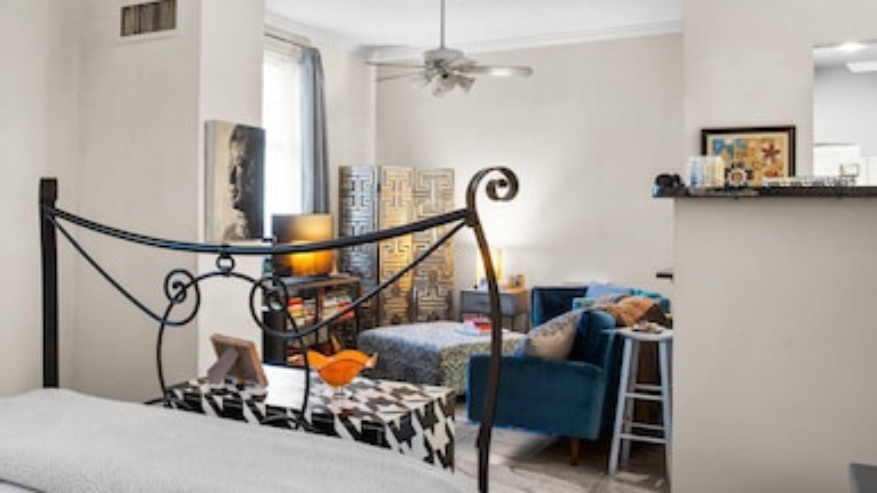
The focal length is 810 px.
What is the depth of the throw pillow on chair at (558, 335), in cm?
435.9
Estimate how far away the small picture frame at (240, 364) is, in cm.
281.1
